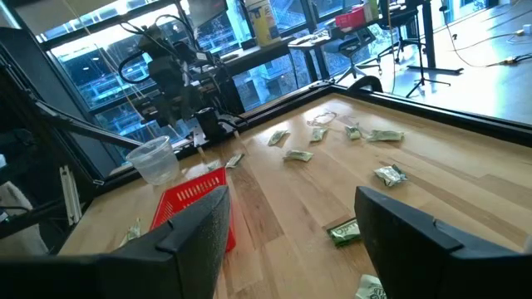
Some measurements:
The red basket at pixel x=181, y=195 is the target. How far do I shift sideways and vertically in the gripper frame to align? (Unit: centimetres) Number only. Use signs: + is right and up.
[-15.9, -17.4]
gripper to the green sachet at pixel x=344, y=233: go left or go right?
right
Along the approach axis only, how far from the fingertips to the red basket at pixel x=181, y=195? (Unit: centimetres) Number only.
30.0
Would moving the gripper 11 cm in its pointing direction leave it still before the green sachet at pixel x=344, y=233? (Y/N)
Y
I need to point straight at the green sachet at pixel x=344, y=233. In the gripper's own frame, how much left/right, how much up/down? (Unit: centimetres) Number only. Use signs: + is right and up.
[7.4, -14.2]
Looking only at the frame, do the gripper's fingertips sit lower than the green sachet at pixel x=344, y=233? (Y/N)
N
